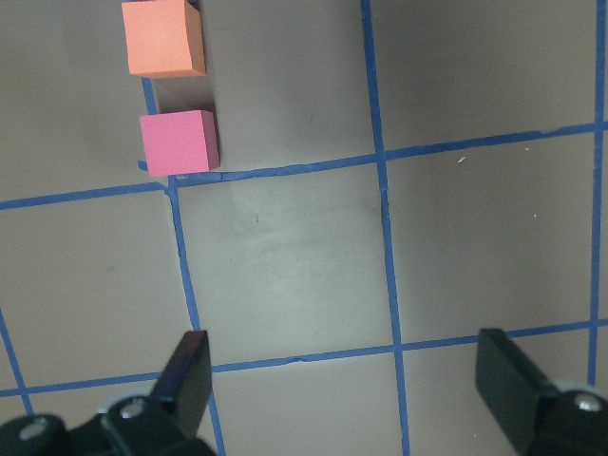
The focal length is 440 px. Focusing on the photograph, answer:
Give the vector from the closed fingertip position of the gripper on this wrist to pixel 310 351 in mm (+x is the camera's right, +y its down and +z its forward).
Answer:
(-13, 117, 393)

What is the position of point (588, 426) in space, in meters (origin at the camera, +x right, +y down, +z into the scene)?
(0.056, 0.041, 0.090)

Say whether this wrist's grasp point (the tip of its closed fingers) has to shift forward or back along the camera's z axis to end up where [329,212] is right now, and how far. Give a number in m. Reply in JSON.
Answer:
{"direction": "forward", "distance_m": 0.350}

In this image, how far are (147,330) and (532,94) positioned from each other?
1.703ft

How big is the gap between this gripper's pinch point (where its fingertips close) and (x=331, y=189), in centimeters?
35.3

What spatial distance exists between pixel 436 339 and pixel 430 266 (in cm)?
9.6

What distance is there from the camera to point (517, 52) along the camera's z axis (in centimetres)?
46.7

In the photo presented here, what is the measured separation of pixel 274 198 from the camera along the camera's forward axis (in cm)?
50.5

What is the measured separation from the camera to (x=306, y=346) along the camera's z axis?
0.55 metres

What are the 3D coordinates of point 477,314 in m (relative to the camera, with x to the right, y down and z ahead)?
(0.201, 0.108, 0.541)

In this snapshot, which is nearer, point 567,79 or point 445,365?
point 567,79

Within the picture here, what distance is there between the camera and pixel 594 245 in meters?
0.52

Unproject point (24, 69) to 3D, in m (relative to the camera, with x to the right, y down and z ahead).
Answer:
(-0.307, -0.167, 0.471)

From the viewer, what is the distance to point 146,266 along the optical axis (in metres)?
0.53

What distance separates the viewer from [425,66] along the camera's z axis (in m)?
0.47

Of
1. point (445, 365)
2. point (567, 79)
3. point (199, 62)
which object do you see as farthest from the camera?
point (445, 365)

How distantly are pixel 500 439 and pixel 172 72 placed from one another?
1.956ft

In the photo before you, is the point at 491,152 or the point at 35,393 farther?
the point at 35,393

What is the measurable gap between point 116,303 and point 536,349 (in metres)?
0.52

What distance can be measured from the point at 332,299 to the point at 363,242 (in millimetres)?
79

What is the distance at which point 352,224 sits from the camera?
1.682 ft

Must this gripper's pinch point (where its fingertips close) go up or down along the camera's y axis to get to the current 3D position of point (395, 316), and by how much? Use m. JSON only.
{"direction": "down", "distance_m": 0.071}

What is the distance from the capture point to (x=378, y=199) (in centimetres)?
50.6

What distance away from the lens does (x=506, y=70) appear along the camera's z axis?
472 millimetres

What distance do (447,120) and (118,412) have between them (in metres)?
0.46

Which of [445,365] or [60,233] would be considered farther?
[445,365]

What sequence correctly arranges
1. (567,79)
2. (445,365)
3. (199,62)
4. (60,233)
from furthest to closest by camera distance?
(445,365) → (60,233) → (567,79) → (199,62)
